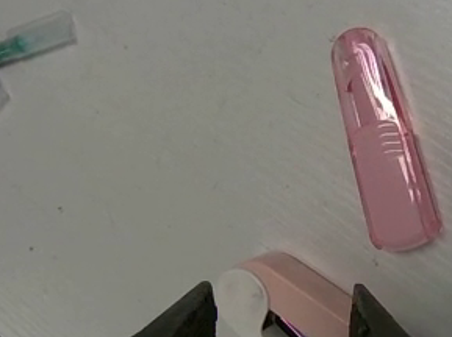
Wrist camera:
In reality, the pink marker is 25 mm wide.
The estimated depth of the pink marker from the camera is 229 mm.
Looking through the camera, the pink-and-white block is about 242 mm away.
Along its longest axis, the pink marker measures 86 mm.
